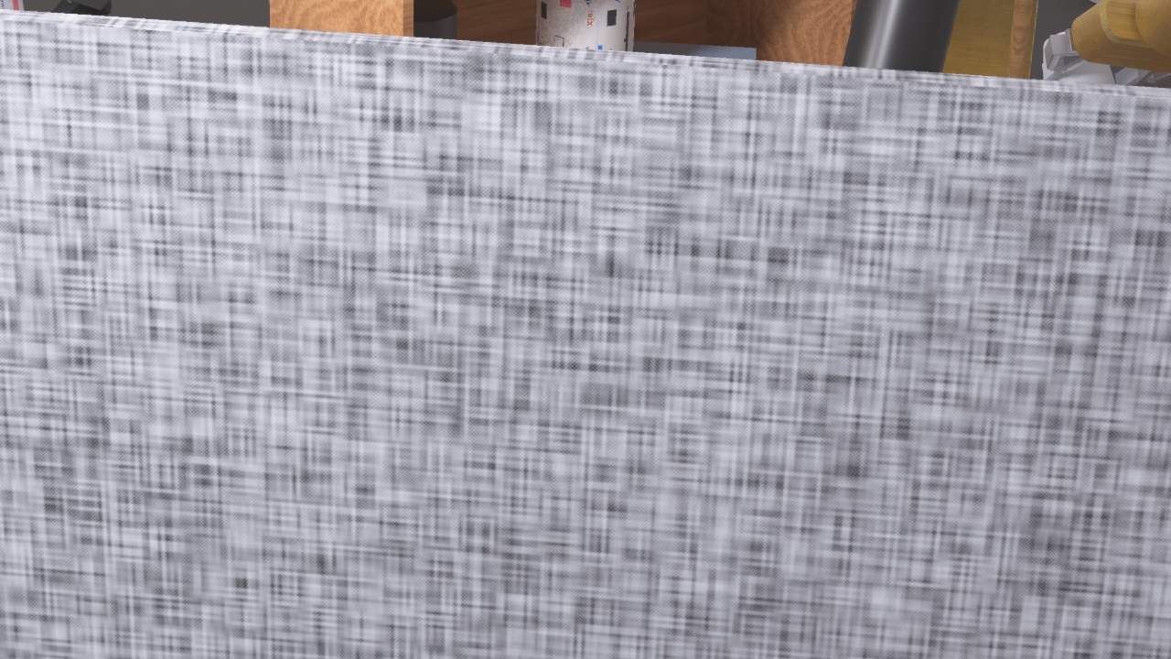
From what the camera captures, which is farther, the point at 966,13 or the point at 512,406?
the point at 966,13

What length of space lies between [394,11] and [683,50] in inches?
15.93

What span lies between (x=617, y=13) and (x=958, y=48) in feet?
6.394

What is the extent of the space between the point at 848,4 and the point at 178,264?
877 millimetres

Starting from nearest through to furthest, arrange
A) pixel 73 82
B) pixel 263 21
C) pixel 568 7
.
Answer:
pixel 73 82 < pixel 568 7 < pixel 263 21

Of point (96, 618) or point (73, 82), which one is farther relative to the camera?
point (96, 618)

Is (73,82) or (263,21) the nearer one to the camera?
(73,82)

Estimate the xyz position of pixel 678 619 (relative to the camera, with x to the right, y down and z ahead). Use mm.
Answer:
(62, 193, 1717)

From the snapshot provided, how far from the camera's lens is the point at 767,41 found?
2.421 meters

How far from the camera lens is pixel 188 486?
1712mm

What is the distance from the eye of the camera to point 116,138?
1.612m

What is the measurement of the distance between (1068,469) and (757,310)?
226mm

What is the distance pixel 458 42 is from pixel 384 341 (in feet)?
0.671

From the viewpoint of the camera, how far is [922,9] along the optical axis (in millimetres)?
1980

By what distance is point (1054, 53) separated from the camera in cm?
234.8

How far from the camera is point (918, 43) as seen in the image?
6.509ft

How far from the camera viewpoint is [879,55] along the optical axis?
1.987 metres

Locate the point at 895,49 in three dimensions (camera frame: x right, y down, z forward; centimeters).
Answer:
(23.9, -21.6, 198.3)

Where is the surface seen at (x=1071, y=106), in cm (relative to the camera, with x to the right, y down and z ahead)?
(29.1, -13.4, 154.1)

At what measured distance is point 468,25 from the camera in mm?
2301

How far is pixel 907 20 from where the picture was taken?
6.498 feet

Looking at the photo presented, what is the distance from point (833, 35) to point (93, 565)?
36.49 inches

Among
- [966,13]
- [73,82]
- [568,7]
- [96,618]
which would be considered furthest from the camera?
[966,13]
